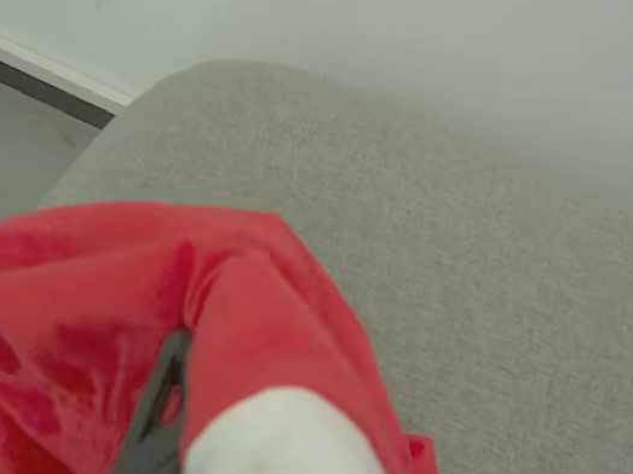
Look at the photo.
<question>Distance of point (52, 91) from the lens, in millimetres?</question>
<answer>633mm</answer>
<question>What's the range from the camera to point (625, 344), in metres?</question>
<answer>0.244m</answer>
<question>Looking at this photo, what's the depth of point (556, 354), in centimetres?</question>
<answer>23.2cm</answer>
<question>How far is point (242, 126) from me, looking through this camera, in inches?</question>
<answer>10.8in</answer>
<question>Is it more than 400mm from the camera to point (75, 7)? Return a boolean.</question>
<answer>True</answer>
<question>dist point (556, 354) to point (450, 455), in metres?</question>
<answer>0.059m</answer>
